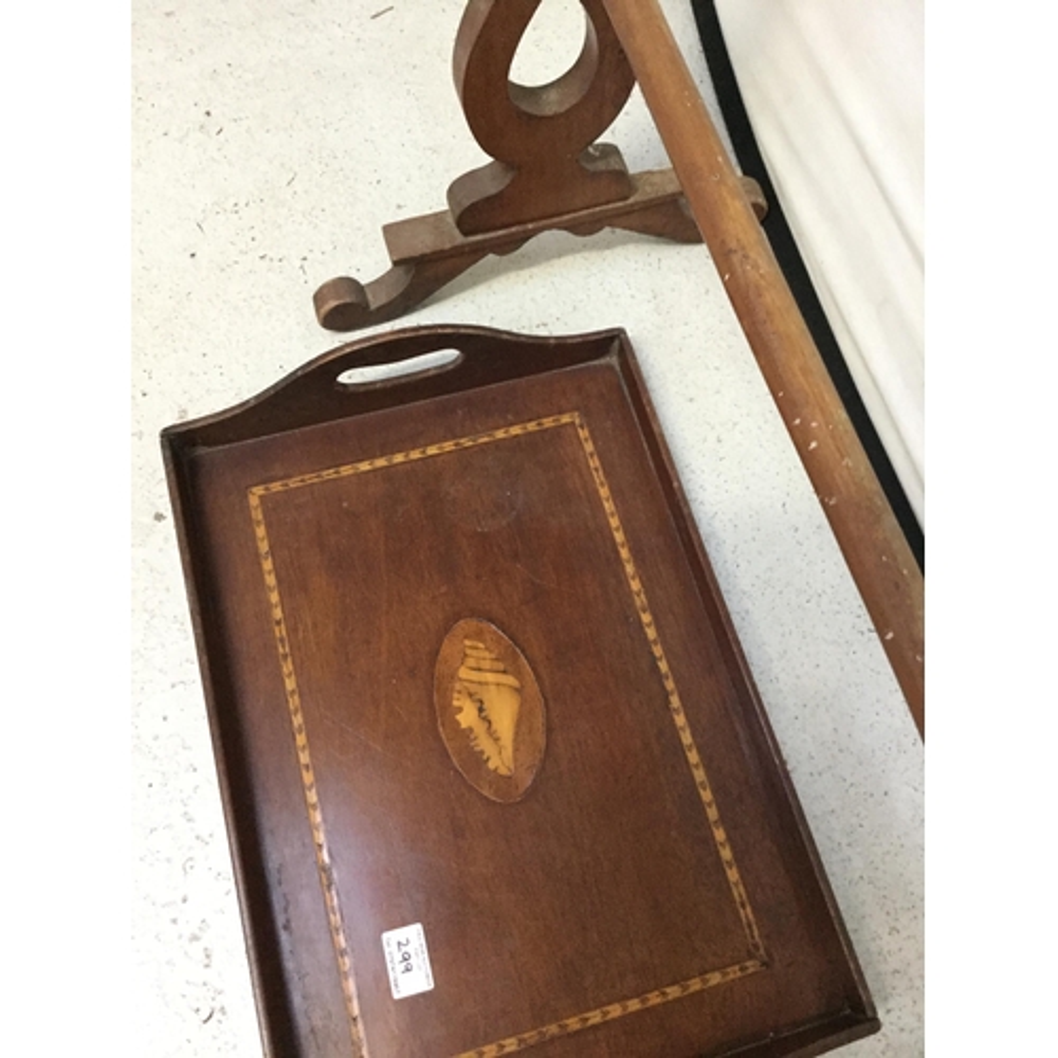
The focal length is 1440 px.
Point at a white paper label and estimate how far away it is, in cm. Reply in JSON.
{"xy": [407, 961], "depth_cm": 85.0}
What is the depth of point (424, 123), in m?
1.13
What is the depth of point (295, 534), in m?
0.94
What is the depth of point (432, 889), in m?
0.87
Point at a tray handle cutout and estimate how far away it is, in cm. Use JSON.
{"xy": [398, 369], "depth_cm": 102.5}
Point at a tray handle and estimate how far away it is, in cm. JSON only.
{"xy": [392, 377], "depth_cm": 97.1}
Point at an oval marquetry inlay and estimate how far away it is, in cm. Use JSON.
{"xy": [489, 709], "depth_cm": 90.3}
